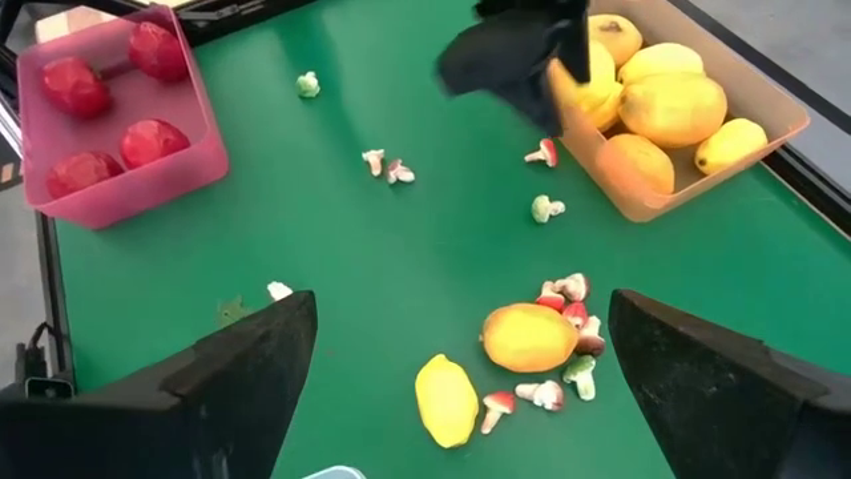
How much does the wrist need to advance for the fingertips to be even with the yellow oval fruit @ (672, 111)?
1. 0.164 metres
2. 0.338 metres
2
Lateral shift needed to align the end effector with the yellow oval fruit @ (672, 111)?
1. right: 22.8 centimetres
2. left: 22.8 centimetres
1
